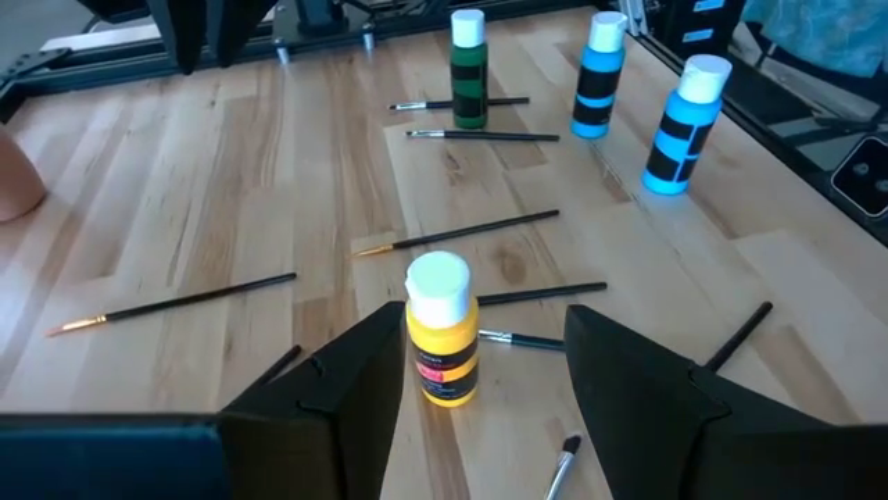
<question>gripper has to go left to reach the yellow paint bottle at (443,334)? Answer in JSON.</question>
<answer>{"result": true}</answer>
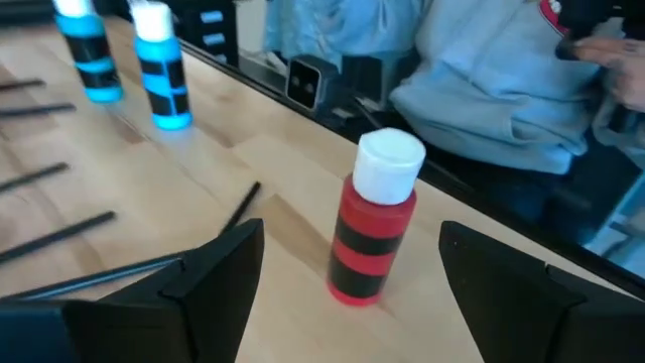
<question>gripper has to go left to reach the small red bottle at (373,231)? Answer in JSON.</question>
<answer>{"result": false}</answer>
